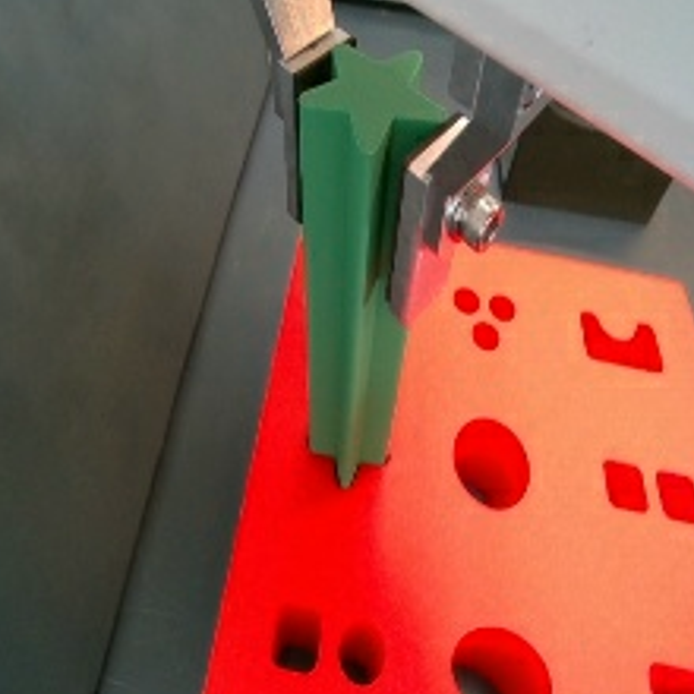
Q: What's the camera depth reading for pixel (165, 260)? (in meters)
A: Looks like 0.298 m.
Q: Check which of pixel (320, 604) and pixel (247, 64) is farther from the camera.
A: My answer is pixel (247, 64).
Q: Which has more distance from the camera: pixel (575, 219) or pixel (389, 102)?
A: My answer is pixel (575, 219).
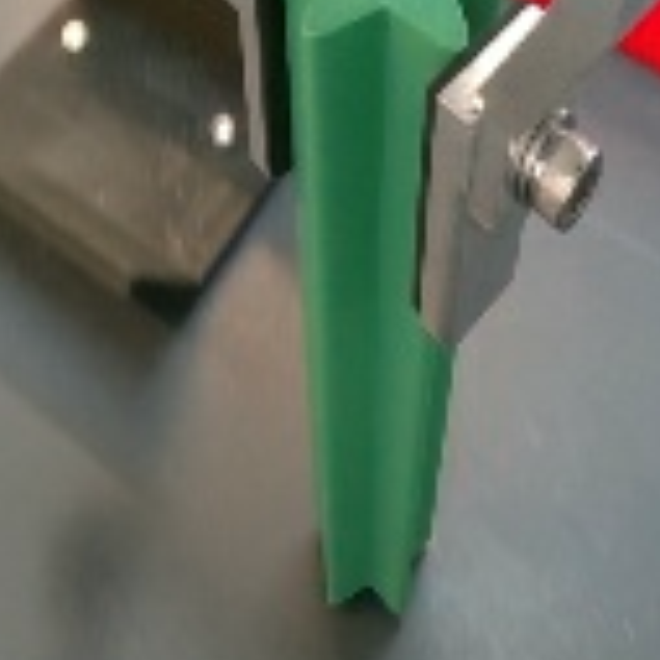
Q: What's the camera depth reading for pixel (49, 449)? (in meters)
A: Looks like 0.262 m.
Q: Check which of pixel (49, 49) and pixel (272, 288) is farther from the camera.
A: My answer is pixel (49, 49).
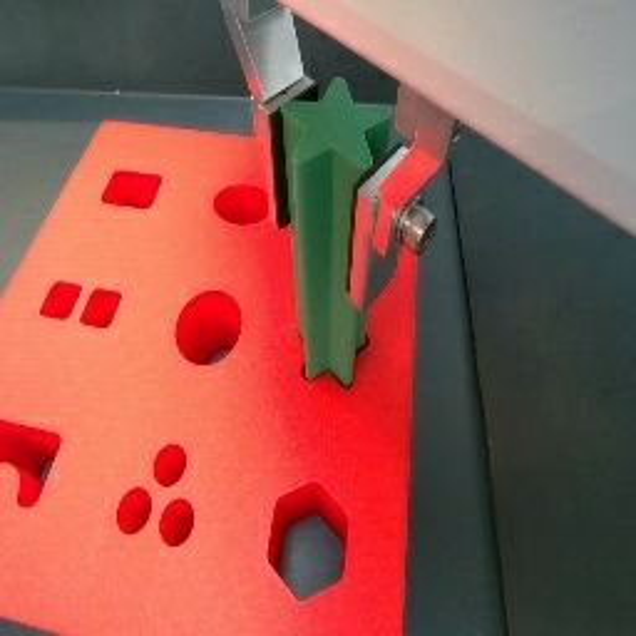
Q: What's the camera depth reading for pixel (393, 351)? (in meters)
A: Looks like 0.199 m.
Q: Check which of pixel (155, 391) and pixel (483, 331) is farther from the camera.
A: My answer is pixel (483, 331).
